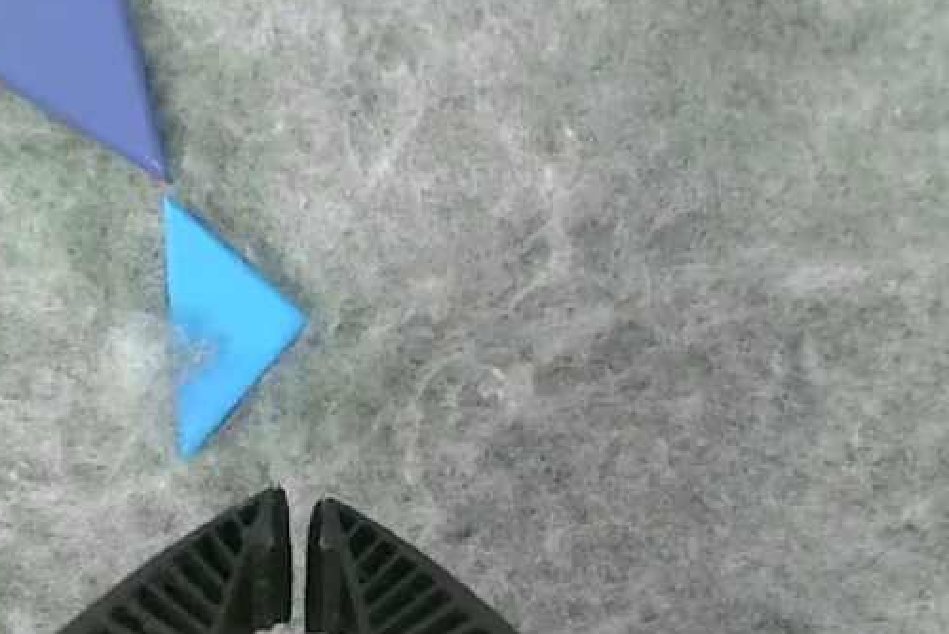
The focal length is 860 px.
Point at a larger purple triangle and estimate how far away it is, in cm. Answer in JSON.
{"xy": [38, 25], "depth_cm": 15.4}
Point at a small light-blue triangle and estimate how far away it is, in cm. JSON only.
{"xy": [223, 326], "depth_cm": 15.7}
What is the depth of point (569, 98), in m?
0.16
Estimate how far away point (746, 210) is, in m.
0.16
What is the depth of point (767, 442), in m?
0.17
